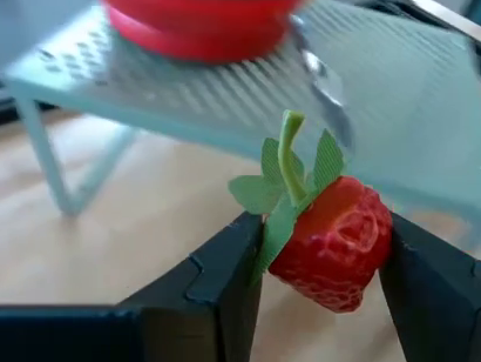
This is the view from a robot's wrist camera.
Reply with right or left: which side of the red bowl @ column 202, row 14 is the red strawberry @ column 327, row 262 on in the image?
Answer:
right
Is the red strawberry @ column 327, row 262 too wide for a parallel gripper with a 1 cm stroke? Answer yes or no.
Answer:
yes
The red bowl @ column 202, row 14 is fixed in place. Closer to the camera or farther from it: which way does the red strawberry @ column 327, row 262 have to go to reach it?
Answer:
farther
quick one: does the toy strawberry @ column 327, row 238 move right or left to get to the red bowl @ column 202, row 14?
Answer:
left
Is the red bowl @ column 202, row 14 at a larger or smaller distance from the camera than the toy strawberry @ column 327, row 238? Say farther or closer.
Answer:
farther
